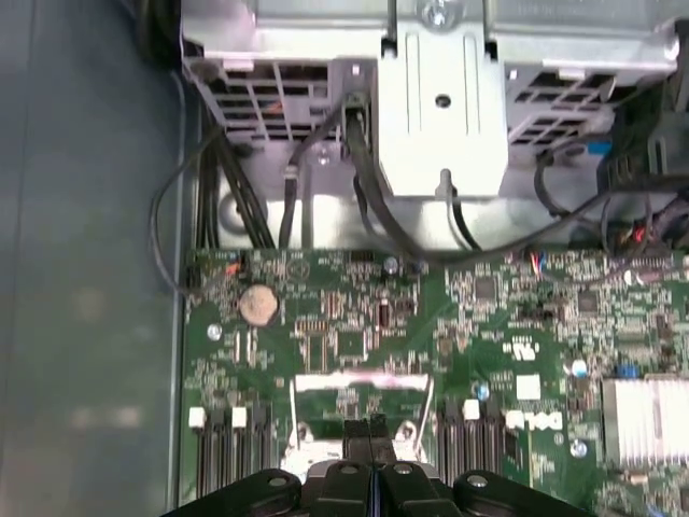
how far apart the spot at pixel (496, 173) and the spot at pixel (261, 392)
A) 15.7 cm
B) 9.8 cm
C) 3.8 cm
D) 6.1 cm
Answer: A)
Could you estimate how far the spot at pixel (264, 351) is from the camera?
A) 22.6 cm
B) 16.1 cm
Answer: A)
What's the z-distance of the spot at pixel (595, 494) from the camera?
A) 165.8 cm
B) 85.3 cm
C) 22.6 cm
D) 43.9 cm
Answer: C)
Depth to the spot at pixel (496, 173), please.
A) 15.6 cm
B) 7.5 cm
Answer: A)
How far are the spot at pixel (257, 193) and the spot at pixel (264, 351) from each other?
A) 9.2 cm
B) 18.4 cm
C) 4.6 cm
Answer: A)
Estimate the distance between the camera and the spot at pixel (257, 193).
A) 8.2 cm
B) 25.2 cm
C) 44.2 cm
D) 14.4 cm
Answer: B)
